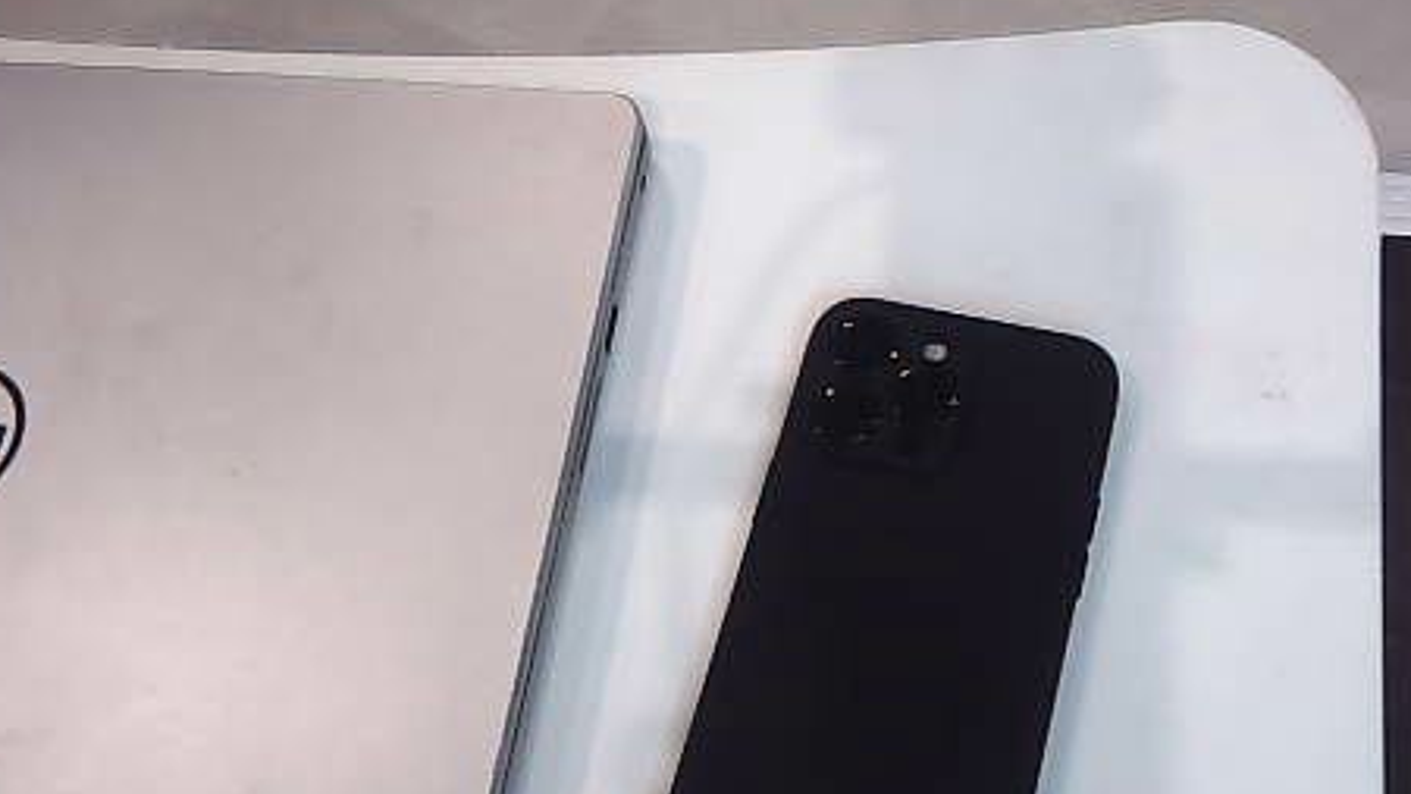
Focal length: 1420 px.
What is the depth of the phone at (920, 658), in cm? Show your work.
Physical size ≈ 7.7 cm
Opposite edges: (728, 610), (1054, 692)
Size in the image = √((1054 - 728)² + (692 - 610)²) = 336 px
Distance = focal length × physical size / size in the image = 1420 × 7.7 / 336 = 32.5 cm
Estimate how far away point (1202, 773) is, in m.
0.32
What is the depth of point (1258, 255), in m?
0.37
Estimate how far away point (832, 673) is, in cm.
32.7
